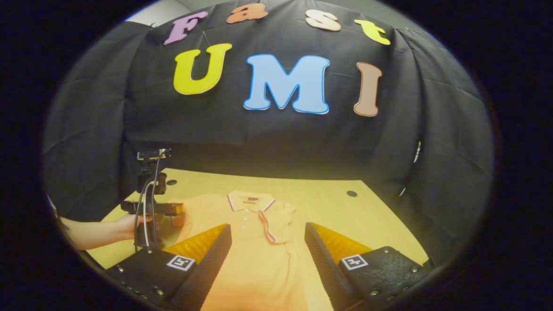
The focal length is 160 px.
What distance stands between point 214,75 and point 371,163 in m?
0.886

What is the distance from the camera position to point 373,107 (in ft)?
1.824

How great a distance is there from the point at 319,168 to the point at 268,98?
0.425m

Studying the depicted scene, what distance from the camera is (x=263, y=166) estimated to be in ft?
2.224

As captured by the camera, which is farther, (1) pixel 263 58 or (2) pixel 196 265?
(1) pixel 263 58

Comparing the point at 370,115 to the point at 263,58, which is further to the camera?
the point at 370,115

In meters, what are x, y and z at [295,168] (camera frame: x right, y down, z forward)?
(0.089, 0.070, 0.691)

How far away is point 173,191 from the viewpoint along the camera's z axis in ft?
1.599

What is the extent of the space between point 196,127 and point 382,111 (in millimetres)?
877

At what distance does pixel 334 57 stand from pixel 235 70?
434 millimetres

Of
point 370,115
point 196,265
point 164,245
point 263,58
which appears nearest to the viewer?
point 196,265

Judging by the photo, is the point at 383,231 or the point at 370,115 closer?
the point at 383,231

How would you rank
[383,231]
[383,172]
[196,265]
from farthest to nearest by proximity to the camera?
1. [383,172]
2. [383,231]
3. [196,265]

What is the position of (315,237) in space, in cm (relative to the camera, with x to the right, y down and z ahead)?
(3.5, 8.0, 11.1)

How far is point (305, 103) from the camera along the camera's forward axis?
0.574m

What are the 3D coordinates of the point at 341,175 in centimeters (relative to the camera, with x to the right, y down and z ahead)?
(33.1, 10.9, 71.2)

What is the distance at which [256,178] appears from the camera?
679 millimetres

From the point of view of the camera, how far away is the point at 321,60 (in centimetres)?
50.1

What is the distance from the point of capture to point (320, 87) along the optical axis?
0.546 meters

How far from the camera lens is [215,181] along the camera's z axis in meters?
0.615

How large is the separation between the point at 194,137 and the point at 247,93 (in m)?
0.328

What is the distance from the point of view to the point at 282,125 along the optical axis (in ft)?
2.000

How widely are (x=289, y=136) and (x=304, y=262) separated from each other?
20.41 inches
